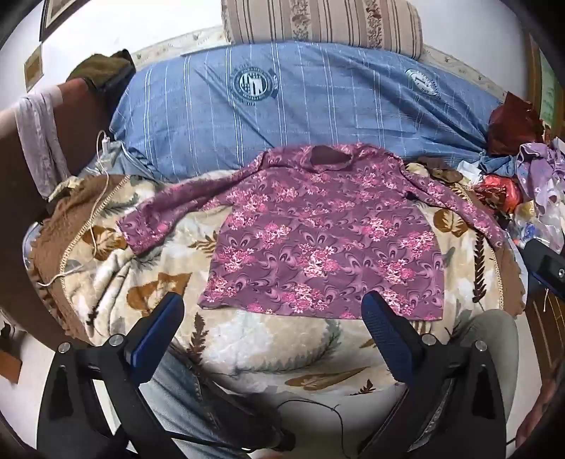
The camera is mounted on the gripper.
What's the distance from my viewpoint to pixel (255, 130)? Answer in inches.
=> ~22.8 inches
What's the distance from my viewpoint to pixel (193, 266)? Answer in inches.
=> ~15.0 inches
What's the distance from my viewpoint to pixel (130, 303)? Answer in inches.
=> ~12.3 inches
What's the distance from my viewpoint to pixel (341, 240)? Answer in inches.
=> ~14.9 inches
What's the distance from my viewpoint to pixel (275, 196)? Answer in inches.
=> ~19.3 inches
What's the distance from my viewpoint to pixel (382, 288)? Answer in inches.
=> ~11.7 inches
